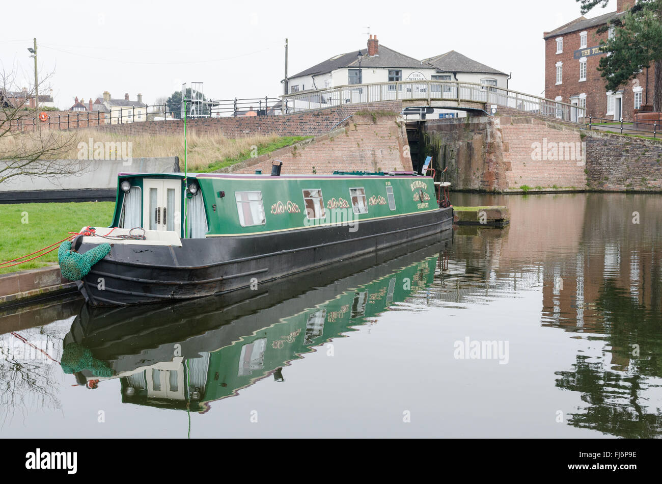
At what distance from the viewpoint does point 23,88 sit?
1511 centimetres

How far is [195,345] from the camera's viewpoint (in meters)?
8.04

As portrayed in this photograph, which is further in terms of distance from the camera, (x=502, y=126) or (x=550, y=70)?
(x=550, y=70)

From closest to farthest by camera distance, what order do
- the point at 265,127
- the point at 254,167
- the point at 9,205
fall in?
the point at 9,205 → the point at 254,167 → the point at 265,127

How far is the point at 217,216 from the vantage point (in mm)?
10516

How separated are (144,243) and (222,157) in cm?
1715

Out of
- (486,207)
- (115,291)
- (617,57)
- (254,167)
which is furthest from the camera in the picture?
(617,57)

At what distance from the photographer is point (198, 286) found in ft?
32.9

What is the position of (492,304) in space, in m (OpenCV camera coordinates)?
(2.48, 0.96, 10.13)

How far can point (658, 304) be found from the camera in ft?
32.4

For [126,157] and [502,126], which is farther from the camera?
[502,126]

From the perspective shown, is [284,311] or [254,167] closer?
[284,311]

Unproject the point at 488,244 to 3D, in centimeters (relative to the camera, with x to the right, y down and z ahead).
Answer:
(400, 7, 1683)

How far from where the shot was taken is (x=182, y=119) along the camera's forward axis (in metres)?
32.8

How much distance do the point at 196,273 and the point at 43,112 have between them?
29.5m

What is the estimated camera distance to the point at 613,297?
10.4m

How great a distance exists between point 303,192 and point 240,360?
6.13 meters

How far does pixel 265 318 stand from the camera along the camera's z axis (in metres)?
9.39

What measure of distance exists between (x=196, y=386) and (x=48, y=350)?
230 centimetres

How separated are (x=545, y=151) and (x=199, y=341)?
31.4m

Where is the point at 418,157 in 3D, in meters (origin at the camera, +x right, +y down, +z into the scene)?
(5.36, -5.17, 40.59)

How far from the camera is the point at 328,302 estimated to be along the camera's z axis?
1054 cm
